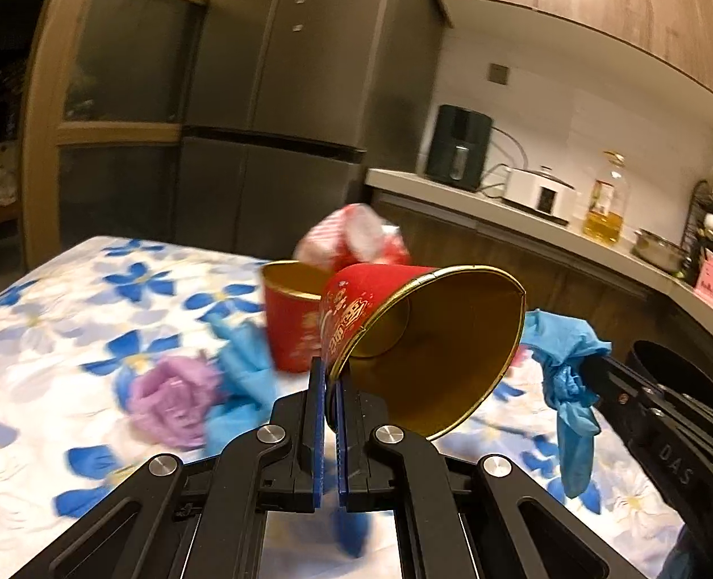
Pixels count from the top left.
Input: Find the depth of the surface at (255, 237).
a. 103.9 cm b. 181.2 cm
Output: a.
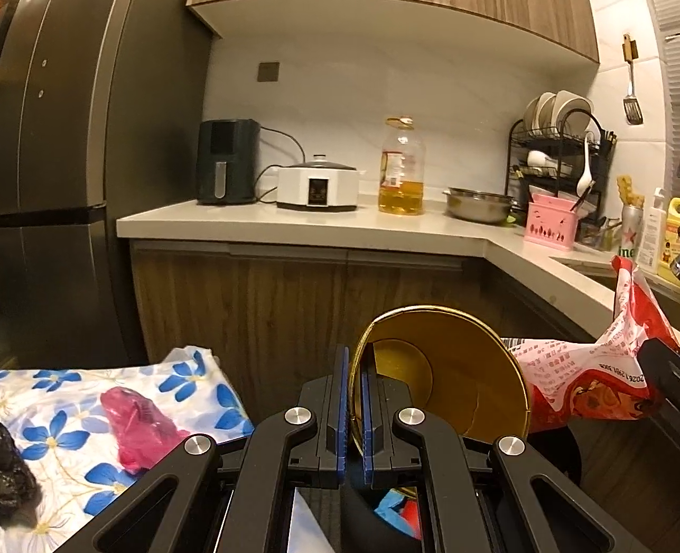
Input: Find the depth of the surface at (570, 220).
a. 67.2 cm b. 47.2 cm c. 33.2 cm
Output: a.
